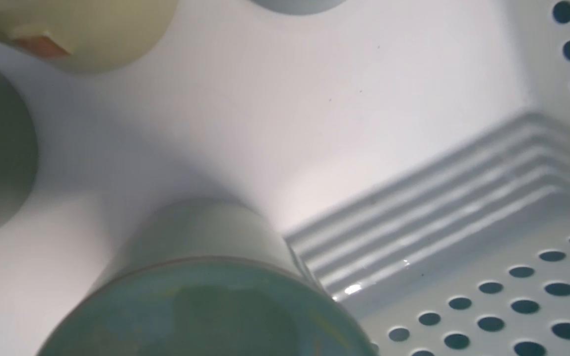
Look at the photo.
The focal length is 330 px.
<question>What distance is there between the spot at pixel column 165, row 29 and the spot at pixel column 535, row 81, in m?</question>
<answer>0.165 metres</answer>
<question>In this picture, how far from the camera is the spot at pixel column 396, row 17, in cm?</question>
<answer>15.9 centimetres</answer>
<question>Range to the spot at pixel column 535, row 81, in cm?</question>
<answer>17.7 centimetres</answer>
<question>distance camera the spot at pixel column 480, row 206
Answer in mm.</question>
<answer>182 millimetres</answer>
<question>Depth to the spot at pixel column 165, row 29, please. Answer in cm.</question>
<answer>13.1 centimetres</answer>
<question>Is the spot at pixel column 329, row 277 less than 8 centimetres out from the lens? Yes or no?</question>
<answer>no</answer>
